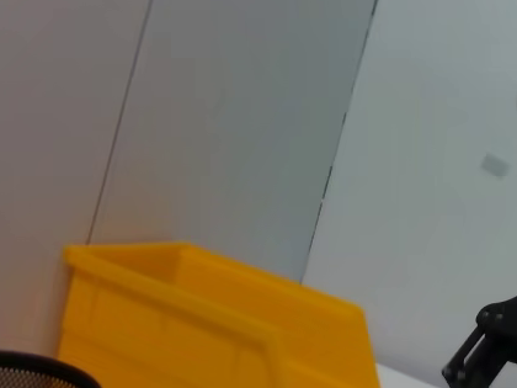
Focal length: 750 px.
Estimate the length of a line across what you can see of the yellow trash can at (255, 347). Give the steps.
True size ≈ 22.7 cm
Endpoints: (60, 347), (369, 347)
Apparent size = 369 − 60 = 309 px
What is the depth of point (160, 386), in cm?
51.0
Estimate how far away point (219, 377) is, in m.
0.490
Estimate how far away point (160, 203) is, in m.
0.636
